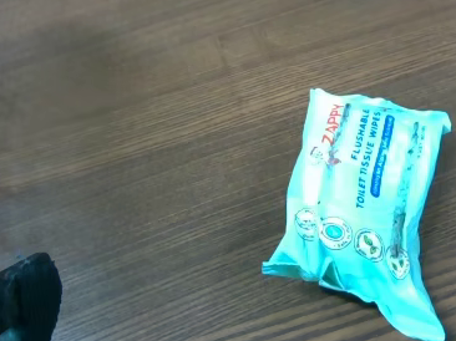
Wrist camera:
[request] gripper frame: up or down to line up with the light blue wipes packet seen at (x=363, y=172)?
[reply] Down.
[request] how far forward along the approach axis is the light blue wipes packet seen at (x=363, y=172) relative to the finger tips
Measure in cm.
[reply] 9.2 centimeters.
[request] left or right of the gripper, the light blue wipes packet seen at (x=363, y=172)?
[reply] Right.
